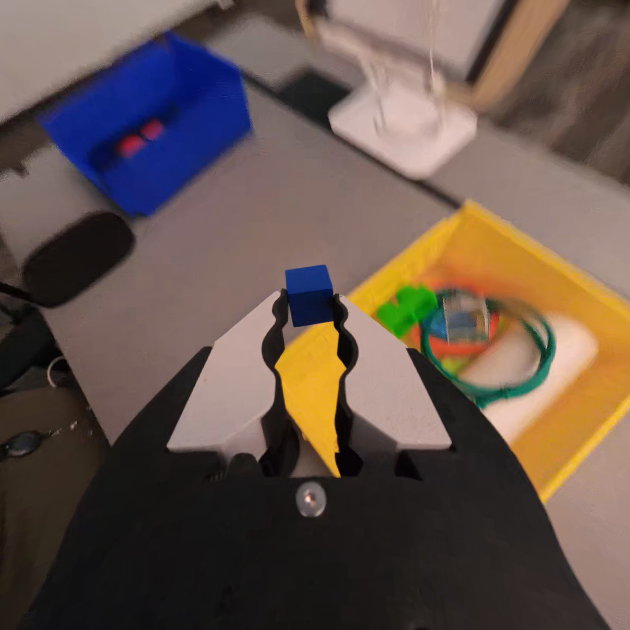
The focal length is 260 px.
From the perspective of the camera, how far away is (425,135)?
0.458 metres

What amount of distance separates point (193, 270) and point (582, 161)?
1.780 metres

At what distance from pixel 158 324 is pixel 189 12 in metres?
3.158

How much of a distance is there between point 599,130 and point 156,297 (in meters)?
2.050

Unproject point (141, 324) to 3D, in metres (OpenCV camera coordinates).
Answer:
(-0.263, 0.015, 0.400)

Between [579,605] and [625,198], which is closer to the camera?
[579,605]

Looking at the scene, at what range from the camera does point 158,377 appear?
1.208 ft

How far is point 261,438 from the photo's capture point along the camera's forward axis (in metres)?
0.070

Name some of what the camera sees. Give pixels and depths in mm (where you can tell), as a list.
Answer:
- yellow bin (477, 232): 293 mm
- green wire coil (487, 347)
- small blue cube (309, 296): 142 mm
- blue bin (150, 122): 528 mm

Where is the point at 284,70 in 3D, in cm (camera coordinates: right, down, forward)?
(-6.6, -53.3, 57.7)

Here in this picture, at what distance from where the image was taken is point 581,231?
366mm

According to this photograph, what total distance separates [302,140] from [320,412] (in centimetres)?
48.0

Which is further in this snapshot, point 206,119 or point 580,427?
point 206,119

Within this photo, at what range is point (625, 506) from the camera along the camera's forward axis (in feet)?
0.859

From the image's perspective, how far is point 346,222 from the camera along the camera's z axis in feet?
1.373

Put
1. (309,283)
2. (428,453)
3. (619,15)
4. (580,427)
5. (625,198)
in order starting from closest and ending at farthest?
(428,453) < (309,283) < (580,427) < (625,198) < (619,15)

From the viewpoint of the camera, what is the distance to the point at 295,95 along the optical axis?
0.542 metres

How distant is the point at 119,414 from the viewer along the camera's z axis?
0.357 m
